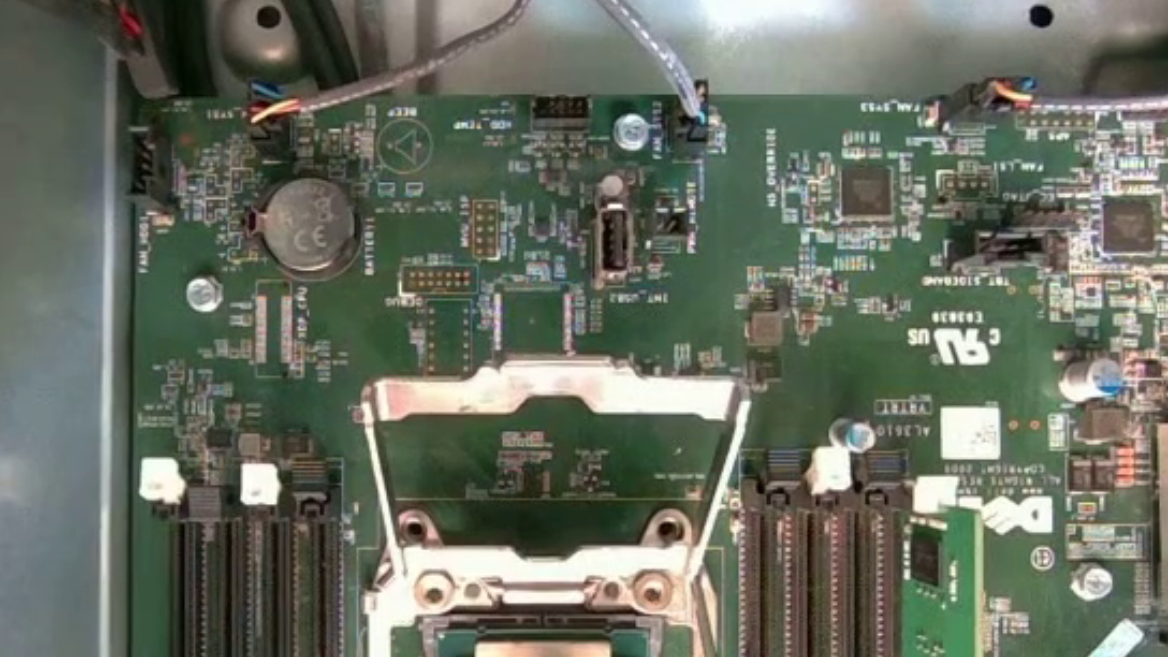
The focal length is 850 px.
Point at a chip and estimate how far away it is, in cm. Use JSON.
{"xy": [1130, 220], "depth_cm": 18.5}
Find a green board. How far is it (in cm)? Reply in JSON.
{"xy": [821, 215], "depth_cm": 18.7}
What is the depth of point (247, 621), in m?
0.184
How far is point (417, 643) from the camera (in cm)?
18.4
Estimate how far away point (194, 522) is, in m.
0.183
